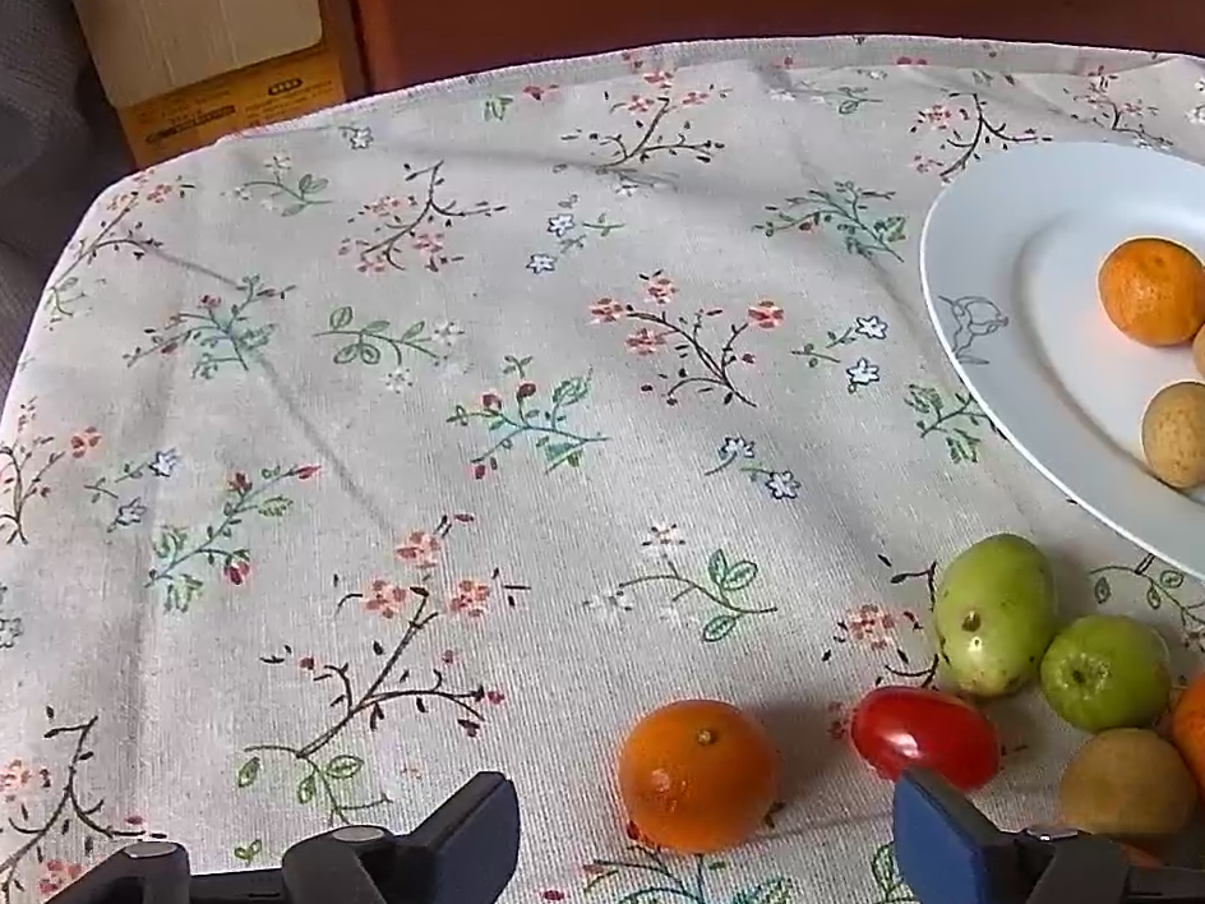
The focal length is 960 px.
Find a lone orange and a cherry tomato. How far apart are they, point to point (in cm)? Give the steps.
Lone orange: at (698, 773), depth ≈ 16.9 cm
Cherry tomato: at (926, 736), depth ≈ 18.3 cm
Difference across the image ≈ 4.5 cm
Depth difference = 18.3 - 16.9 = 1.4 cm
Total distance = √(difference across the image² + depth difference²) = √(4.5² + 1.4²) = 4.7 cm
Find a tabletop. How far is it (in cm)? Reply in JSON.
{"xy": [405, 393], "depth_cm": 24.9}
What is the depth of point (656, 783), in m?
0.169
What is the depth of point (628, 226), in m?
0.286
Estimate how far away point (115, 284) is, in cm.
26.8
